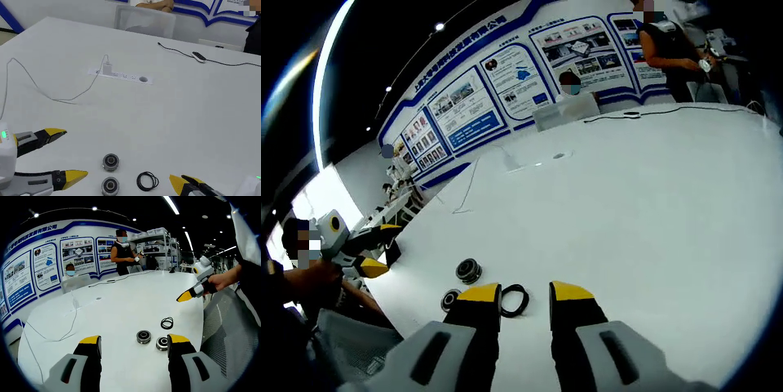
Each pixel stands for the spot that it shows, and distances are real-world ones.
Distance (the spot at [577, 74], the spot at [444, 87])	6.5 ft
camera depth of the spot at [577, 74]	5.3 ft
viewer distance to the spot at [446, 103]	7.3 ft
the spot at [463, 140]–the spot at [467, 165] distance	1.6 ft
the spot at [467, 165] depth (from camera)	9.6 ft
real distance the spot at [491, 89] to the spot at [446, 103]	2.7 ft
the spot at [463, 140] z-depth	8.6 ft
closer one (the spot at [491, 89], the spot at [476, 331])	the spot at [476, 331]
